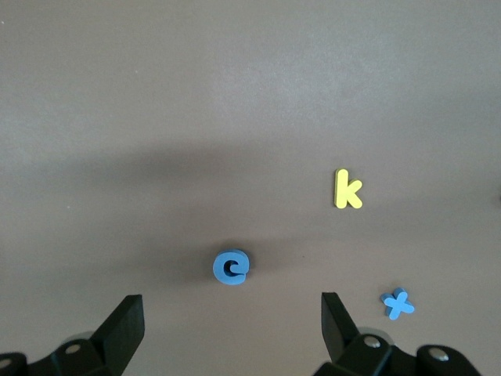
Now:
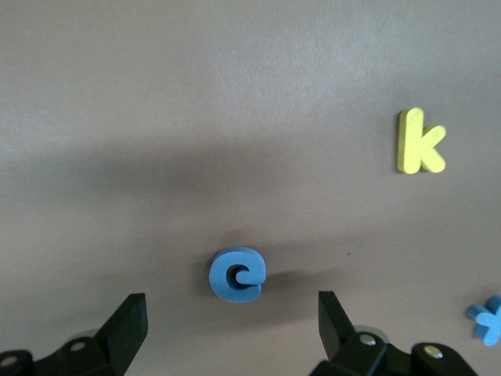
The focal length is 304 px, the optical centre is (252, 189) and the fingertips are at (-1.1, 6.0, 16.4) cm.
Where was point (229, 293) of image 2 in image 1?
[225, 278]
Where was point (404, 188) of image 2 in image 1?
[338, 216]
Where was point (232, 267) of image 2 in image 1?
[227, 262]
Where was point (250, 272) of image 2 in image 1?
[239, 265]
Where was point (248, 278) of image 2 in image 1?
[237, 269]
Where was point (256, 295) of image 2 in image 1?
[242, 280]
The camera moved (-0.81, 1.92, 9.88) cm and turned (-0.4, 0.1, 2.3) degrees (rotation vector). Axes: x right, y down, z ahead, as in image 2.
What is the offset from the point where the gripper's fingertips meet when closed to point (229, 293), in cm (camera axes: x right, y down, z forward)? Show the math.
Match in image 1: (225, 278)
Lens distortion: small
Without the rotation = (225, 278) rotated by (0.4, -0.1, -2.3) degrees = (228, 277)
Parallax in y = 277 − 293 = -16 px
Pixels from centre = 277 − 189 = 88 px
Depth = (focal length × move down − pixels from centre × move ahead) / parallax = (304 × 1.92 − 88 × 9.88) / (-16) = (583.68 − 869.44) / (-16) = -285.76 / (-16) = 17.9 cm
Right of the camera = (x − centre x) × depth / focal length = (229 − 252) × 17.9 / 304 = -1.4 cm
Down from the camera = (y − centre y) × depth / focal length = (293 − 189) × 17.9 / 304 = 6.1 cm
From the fingertips = (right, down, depth) − fingertips = (-1.4, 6.1, 17.9) − (-1.1, 6.0, 16.4) = (-0.3, 0.1, 1.5) cm
If I closed now, would that point be between the fingertips? maybe
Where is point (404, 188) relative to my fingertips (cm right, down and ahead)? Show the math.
Match in image 1: (338, 216)
Lens distortion: small
Without the rotation = (338, 216) rotated by (0.4, -0.1, -2.3) degrees = (338, 210)
Parallax in x = 338 − 404 = -66 px
Pixels from centre = 338 − 252 = 86 px
Depth = (focal length × move right − pixels from centre × move ahead) / parallax = (304 × (-0.81) − 86 × 9.88) / (-66) = (-246.24 − 849.68) / (-66) = -1095.92 / (-66) = 16.6 cm
Right of the camera = (x − centre x) × depth / focal length = (404 − 252) × 16.6 / 304 = 8.3 cm
Down from the camera = (y − centre y) × depth / focal length = (188 − 189) × 16.6 / 304 = -0.1 cm
From the fingertips = (right, down, depth) − fingertips = (8.3, -0.1, 16.6) − (-1.1, 6.0, 16.4) = (9.4, -6.1, 0.2) cm
If I closed now, would that point be between the fingertips? no
